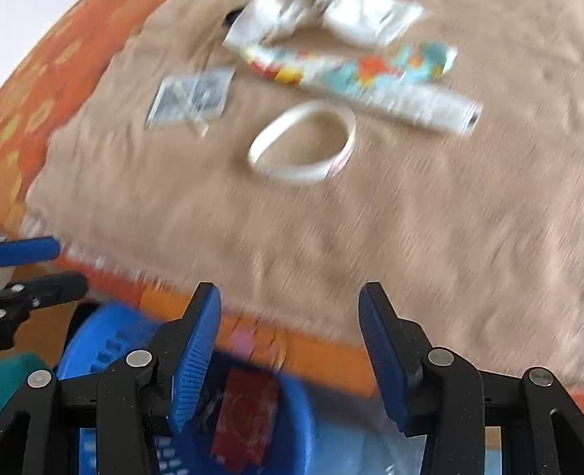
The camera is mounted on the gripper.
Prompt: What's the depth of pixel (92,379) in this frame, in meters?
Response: 0.073 m

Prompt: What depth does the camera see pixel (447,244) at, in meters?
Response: 0.188 m

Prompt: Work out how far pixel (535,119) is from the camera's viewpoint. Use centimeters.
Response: 20.5 cm

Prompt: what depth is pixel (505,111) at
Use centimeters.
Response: 21.3 cm

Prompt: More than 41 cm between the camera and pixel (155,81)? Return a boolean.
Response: false

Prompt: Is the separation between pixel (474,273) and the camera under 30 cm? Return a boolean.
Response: true

